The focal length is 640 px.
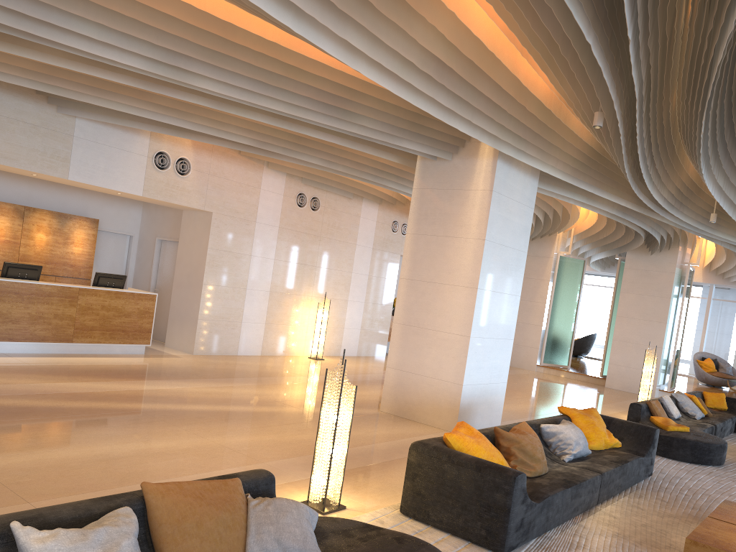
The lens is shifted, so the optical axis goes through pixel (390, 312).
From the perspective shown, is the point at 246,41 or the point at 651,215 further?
the point at 651,215

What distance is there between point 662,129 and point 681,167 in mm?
1845

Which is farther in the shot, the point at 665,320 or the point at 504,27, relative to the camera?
the point at 665,320

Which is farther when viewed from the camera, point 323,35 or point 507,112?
point 507,112

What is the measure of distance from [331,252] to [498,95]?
793 cm

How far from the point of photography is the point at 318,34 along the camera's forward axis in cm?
497

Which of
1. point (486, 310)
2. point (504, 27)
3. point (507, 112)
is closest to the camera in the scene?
point (504, 27)

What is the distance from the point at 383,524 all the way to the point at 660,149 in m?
5.45

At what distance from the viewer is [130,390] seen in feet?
25.7

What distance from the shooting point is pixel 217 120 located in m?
8.96

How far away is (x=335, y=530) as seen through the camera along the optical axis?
3.59m

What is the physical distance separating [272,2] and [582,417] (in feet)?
17.0

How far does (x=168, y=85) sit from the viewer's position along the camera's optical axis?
717 centimetres

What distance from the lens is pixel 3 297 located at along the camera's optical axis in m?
8.91

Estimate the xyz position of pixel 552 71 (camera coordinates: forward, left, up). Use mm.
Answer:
(5694, -1450, 2155)

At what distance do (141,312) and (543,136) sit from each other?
7.01m

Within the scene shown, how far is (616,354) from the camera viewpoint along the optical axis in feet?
54.0

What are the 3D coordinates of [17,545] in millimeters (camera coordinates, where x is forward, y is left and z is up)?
(2343, 1369, -857)

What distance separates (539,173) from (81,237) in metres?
8.39

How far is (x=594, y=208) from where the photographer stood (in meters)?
10.8

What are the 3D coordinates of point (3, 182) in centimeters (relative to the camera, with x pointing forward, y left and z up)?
(1106, 670, 225)

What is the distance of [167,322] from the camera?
12576 mm

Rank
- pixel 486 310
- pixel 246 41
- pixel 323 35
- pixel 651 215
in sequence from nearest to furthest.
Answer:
pixel 323 35, pixel 246 41, pixel 486 310, pixel 651 215
